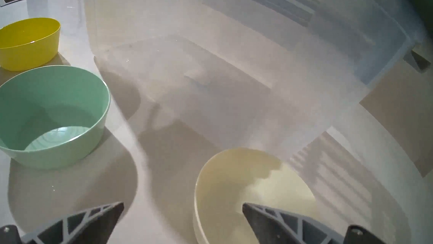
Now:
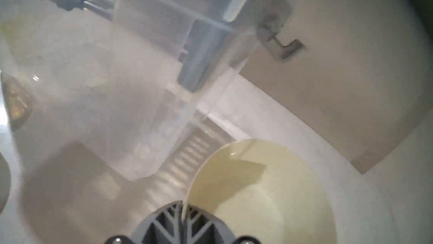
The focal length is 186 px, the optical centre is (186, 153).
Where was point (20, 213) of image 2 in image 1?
[153, 206]
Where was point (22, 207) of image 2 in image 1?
[155, 200]
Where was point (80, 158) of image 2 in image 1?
[200, 149]
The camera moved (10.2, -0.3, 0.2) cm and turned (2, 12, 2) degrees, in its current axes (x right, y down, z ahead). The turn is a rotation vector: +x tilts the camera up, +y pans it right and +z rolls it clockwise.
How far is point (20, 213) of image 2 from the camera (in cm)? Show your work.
In image 1: (153, 206)
Lens distortion: too large to triangulate
Depth: about 15.8 cm
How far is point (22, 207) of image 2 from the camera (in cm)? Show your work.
In image 1: (155, 200)
Lens distortion: too large to triangulate
Depth: about 16.2 cm
